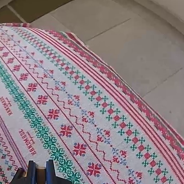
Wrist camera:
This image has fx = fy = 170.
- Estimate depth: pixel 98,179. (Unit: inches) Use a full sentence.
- Pixel 98,179 lies at roughly 6.6 inches from the camera.
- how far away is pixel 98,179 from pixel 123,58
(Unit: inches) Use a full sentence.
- As the crow flies, pixel 123,58 to pixel 98,179 is 18.5 inches.
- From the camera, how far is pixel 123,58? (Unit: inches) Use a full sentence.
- Pixel 123,58 lies at roughly 22.7 inches from the camera.
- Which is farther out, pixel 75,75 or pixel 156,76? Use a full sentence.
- Comparing how far pixel 75,75 and pixel 156,76 are from the camera, the farther is pixel 156,76.
